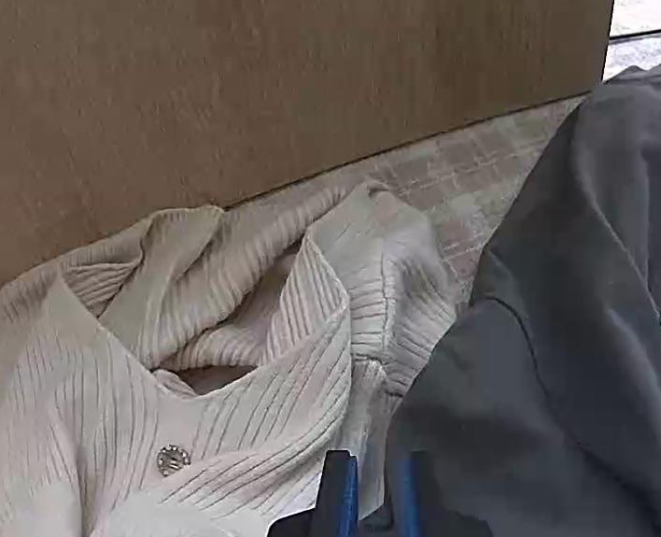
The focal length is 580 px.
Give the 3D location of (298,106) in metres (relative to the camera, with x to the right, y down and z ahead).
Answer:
(-0.014, -0.069, 0.239)

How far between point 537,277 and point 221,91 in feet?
0.47

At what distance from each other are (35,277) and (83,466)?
0.335 feet

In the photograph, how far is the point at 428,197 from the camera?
0.858 ft

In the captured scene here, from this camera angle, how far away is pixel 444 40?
241mm

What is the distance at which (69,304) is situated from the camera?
0.21 metres

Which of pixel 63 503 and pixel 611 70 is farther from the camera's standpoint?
pixel 611 70

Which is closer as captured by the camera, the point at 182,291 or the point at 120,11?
the point at 120,11

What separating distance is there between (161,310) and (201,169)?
63mm

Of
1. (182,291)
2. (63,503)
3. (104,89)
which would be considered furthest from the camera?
(182,291)

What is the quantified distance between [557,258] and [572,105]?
0.13m

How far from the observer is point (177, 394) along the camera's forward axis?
0.19m

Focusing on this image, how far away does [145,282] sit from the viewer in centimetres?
23.5

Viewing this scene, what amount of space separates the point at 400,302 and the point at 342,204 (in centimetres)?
5.5

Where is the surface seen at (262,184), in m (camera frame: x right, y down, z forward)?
(-0.031, -0.039, 0.260)

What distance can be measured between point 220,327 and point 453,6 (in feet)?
0.55

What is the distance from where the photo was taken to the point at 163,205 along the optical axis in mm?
246

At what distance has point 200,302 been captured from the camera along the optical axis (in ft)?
0.74

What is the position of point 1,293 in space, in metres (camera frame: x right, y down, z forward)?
(-0.153, 0.009, 0.234)

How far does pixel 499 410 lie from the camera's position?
184 mm

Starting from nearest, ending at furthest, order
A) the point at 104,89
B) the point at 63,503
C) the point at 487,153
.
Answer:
the point at 63,503, the point at 104,89, the point at 487,153

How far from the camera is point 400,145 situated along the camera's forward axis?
0.28 m
